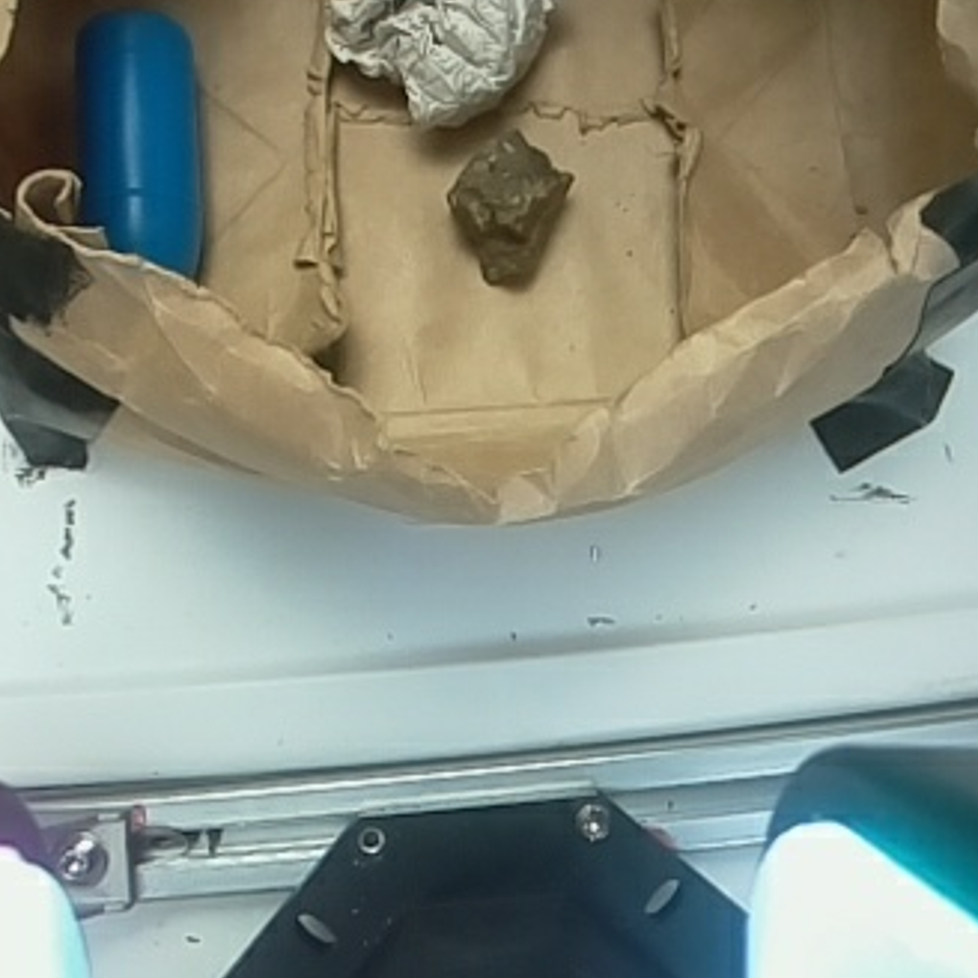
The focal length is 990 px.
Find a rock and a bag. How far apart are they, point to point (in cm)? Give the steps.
Rock: at (511, 204), depth ~ 26.8 cm
Bag: at (511, 433), depth ~ 28.5 cm
Gap across the image ~ 6.2 cm
Depth gap = 28.5 - 26.8 = 1.7 cm
Distance = sqrt(gap across the image**2 + depth gap**2) = sqrt(6.2**2 + 1.7**2) = 6.4 cm
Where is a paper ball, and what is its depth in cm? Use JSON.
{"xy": [445, 4], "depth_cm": 26.6}
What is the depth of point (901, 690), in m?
0.281
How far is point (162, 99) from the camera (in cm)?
27.2
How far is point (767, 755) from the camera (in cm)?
28.1
